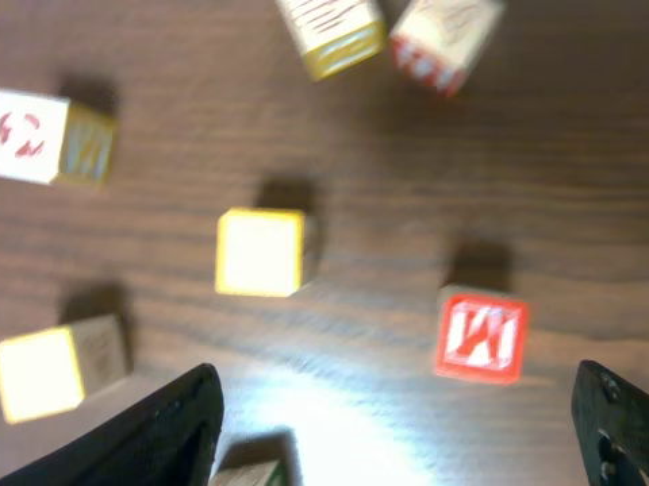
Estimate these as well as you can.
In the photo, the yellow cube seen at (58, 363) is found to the left of the gripper.
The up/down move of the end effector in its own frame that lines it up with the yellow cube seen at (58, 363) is 1.6 inches down.
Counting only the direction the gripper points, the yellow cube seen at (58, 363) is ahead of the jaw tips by 2.3 inches.
